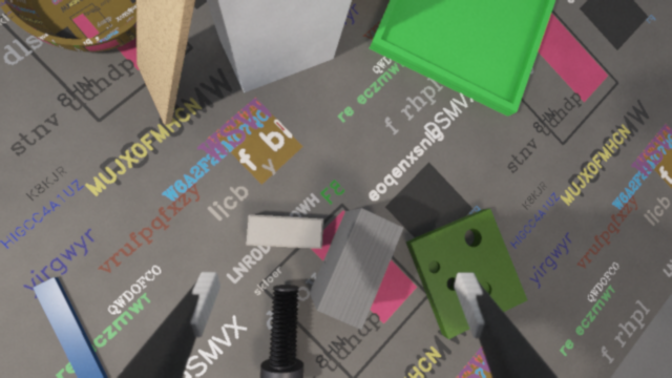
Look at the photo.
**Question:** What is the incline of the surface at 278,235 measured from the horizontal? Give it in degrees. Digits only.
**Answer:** 0

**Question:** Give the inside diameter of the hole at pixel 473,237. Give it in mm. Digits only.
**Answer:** 15

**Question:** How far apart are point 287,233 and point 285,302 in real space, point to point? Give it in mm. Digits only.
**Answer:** 49

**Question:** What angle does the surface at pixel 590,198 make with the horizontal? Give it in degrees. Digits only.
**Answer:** 0

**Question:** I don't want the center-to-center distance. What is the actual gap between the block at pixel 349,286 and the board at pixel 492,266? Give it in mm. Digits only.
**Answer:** 25

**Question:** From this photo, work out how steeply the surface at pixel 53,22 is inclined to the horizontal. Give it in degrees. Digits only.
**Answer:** 0

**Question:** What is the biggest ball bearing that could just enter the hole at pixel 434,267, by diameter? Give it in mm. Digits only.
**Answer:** 10

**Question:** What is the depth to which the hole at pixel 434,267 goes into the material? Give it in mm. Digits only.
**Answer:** 4

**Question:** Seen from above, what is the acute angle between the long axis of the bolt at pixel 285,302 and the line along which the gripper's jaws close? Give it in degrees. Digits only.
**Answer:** 88

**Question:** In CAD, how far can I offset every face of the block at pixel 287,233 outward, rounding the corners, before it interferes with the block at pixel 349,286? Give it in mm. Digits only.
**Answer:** 7

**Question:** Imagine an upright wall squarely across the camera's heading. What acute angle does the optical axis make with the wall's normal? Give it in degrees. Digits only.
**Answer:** 80

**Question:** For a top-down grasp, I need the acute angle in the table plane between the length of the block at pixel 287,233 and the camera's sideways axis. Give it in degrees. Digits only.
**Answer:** 3

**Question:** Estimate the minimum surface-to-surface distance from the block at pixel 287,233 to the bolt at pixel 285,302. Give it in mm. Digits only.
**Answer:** 29

